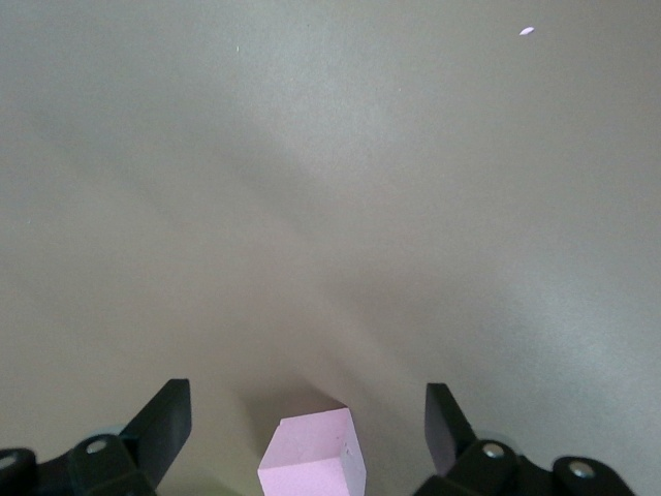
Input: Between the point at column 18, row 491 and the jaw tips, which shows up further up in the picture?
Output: the jaw tips
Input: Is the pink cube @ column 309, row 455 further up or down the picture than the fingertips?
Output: down
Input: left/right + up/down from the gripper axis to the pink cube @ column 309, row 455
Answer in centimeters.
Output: left: 0.7 cm and down: 9.0 cm
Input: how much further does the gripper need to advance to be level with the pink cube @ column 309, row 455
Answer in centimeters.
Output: 10.9 cm
